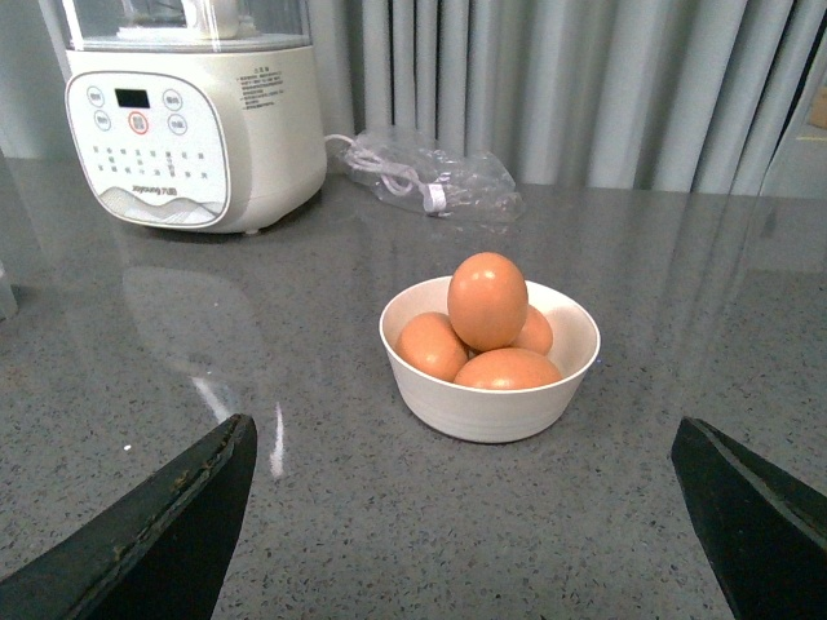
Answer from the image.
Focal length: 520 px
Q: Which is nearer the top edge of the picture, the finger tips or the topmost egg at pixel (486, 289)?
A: The topmost egg at pixel (486, 289).
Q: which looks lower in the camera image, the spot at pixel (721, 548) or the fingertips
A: The spot at pixel (721, 548).
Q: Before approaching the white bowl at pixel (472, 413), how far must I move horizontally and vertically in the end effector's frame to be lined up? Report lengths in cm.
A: right by 1.9, down by 9.2
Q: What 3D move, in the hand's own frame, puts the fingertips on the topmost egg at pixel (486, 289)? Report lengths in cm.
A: right by 2.7, down by 4.6, forward by 15.0
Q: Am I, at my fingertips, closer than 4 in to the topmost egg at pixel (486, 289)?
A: No.
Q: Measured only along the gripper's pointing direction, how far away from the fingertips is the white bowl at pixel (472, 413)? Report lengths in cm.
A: 11.2
